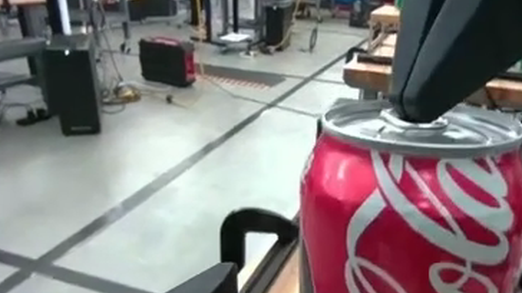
In this image, the depth of the red Coca-Cola can at [419, 193] is roughly 0.096 m.
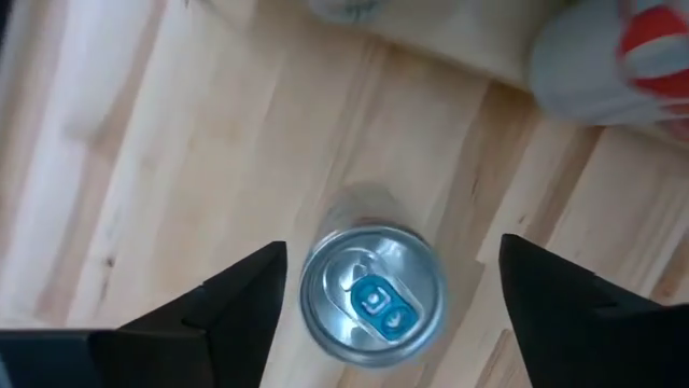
In this image, the depth of the can at [371, 289] is roughly 0.131 m.
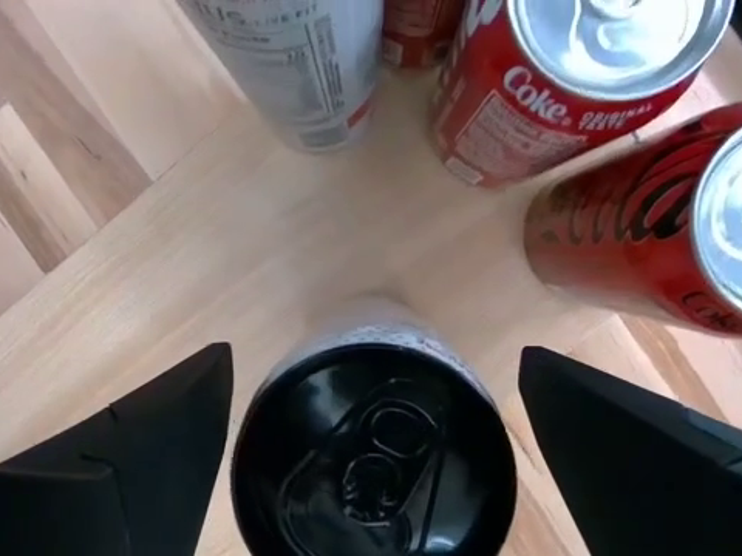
In this image, the depth of the tall can at [677, 233] is roughly 0.127 m.
